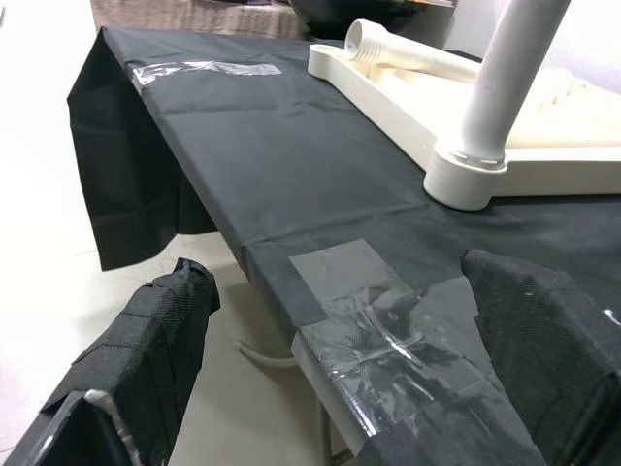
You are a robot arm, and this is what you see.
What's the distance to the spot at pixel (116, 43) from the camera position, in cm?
49.6cm

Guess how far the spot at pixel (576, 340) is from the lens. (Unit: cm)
6.4cm

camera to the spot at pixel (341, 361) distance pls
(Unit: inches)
6.7in

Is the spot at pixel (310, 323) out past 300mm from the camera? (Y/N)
N

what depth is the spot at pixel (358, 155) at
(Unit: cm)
33.7cm

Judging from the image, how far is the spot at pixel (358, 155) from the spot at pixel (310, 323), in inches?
7.5in

